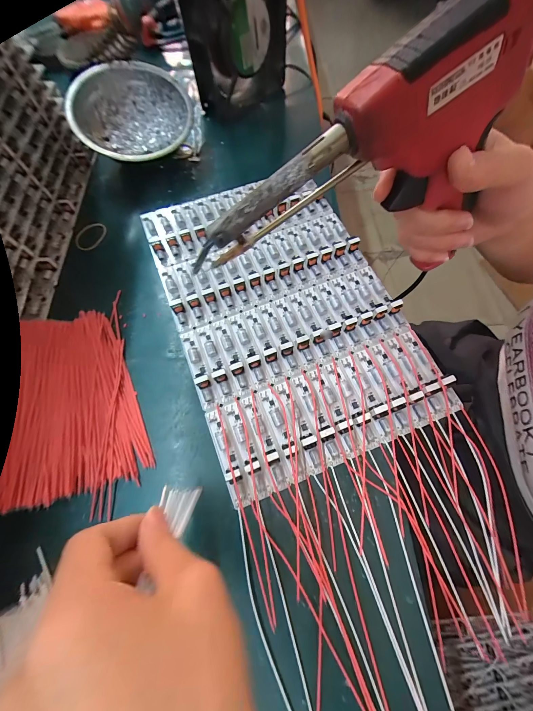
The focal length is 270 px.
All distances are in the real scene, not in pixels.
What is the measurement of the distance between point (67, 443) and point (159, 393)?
0.07 metres

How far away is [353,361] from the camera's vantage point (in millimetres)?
230

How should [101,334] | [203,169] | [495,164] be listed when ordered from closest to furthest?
[495,164] < [101,334] < [203,169]

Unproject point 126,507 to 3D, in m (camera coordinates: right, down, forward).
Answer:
(-0.103, 0.112, 0.197)

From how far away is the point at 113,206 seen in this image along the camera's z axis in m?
0.32

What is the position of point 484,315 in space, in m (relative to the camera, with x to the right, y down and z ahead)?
(0.831, -0.150, 1.018)

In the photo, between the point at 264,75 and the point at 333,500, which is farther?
the point at 264,75

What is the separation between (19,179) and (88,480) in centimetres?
29.2

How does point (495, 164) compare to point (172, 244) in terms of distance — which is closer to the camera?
point (495, 164)

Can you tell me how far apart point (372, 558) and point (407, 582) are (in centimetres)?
2.4

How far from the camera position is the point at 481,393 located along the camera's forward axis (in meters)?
0.29

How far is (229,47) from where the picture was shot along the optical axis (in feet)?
1.16

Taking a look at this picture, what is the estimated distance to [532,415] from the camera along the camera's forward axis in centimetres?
21.0

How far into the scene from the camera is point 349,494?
196mm

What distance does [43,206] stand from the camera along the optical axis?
0.28 metres

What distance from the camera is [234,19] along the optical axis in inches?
11.93

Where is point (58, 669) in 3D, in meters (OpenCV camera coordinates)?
(-0.057, 0.085, 0.073)

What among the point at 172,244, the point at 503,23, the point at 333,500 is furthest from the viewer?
the point at 172,244

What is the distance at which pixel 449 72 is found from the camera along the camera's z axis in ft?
0.38

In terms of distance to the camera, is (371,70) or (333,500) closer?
(371,70)

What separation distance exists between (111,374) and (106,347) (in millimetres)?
27

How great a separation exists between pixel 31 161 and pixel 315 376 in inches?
14.24

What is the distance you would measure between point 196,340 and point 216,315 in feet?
0.10
